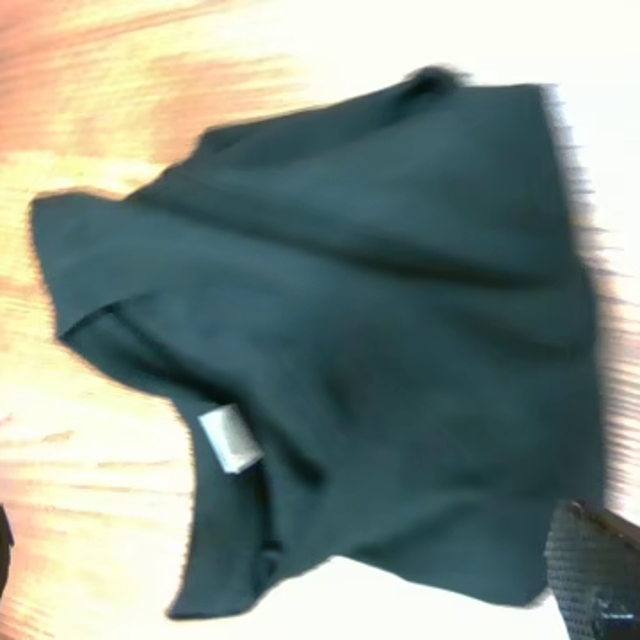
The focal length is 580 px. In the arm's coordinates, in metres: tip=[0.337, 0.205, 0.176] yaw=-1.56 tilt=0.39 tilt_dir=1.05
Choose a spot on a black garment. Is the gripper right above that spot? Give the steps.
Black garment: pixel (331, 283)
Spot straight below the gripper: (415, 305)
Error right in the image ≈ -0.024 m
Error up in the image ≈ 0.019 m
Image right, in the arm's axes = (cos(yaw), sin(yaw)) = (cos(-1.56), sin(-1.56)) = (0.011, -1.000)
Image up, in the arm's axes = (-sin(yaw), cos(yaw)) = (1.000, 0.011)
Move = error right × image right + error up × image up = -0.024 × (0.011, -1.000) + 0.019 × (1.000, 0.011) = (0.019, 0.024) m
Goal = tip + move = (0.337, 0.205) + (0.019, 0.024) = (0.356, 0.229) m
Distance to move = √(0.019² + 0.024²) = 0.031 m
Lined up (within 0.02 m)? 0.031 ≥ 0.02, so no
